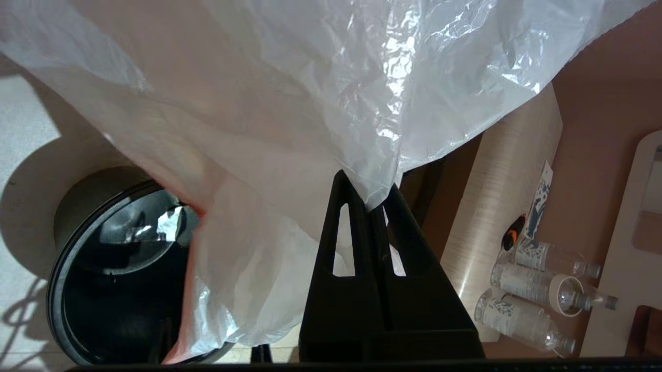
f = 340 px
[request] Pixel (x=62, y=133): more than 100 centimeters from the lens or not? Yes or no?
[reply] No.
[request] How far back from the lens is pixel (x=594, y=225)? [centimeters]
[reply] 86.9 centimeters.
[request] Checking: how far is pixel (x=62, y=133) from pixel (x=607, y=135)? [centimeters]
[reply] 123.4 centimeters.
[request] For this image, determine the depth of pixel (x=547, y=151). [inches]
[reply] 35.9 inches.
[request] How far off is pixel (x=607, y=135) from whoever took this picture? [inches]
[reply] 35.9 inches.
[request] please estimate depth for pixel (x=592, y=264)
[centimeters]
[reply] 75.6 centimeters.
